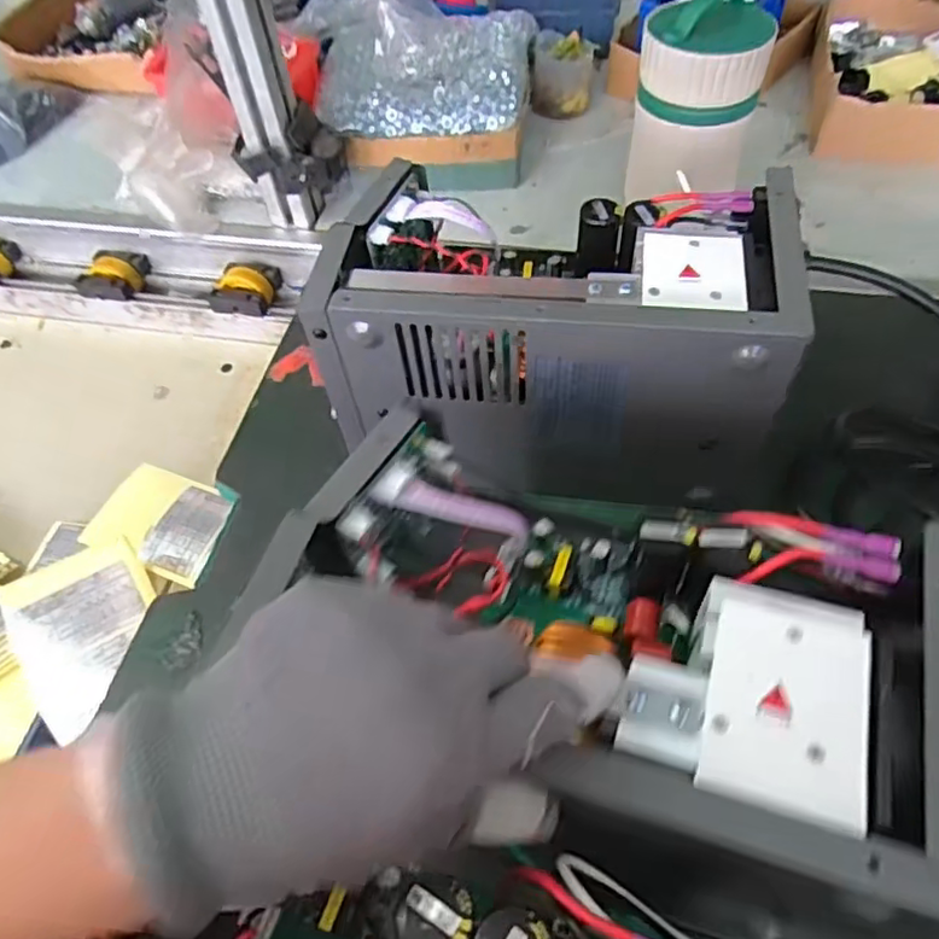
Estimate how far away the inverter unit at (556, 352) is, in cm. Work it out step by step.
Edge pixels: (297, 317), (814, 323)
True size: about 32.3 cm
Apparent size = sqrt((814 - 297)^2 + (323 - 317)^2) = 517 px
Focal length: about 720 px
Depth = focal length * true size / apparent size = 720 * 32.3 / 517 = 45.0 cm
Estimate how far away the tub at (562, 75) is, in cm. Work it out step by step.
Edge pixels: (559, 32), (559, 119)
True size: about 8.9 cm
Apparent size = 119 - 32 = 87 px
Depth = focal length * true size / apparent size = 720 * 8.9 / 87 = 73.7 cm
